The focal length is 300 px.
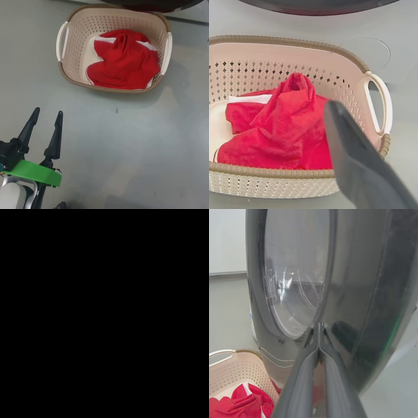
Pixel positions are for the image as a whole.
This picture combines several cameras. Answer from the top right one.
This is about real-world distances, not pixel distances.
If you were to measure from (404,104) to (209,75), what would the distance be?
39.2 centimetres

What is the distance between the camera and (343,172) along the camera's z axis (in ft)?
0.278

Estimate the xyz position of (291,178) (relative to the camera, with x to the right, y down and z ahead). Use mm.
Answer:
(-24, 80, 330)

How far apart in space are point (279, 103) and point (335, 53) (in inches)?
6.03

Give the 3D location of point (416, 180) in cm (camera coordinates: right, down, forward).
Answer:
(16.9, 12.6, 53.2)

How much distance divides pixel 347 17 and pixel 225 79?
0.221 meters

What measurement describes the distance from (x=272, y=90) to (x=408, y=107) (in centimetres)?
28.6

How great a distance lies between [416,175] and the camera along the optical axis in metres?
0.540

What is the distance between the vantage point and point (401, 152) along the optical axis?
558mm

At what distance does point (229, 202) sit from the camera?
42.4cm

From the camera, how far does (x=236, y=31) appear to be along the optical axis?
1.590ft

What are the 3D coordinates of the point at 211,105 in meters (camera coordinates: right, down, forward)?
(-0.169, 0.003, 0.482)

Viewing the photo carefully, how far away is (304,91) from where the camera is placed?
36.9 cm

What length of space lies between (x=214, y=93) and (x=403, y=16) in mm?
327

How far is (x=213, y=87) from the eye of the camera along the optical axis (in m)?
0.469

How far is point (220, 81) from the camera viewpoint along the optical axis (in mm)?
473

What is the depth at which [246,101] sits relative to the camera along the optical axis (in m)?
0.464
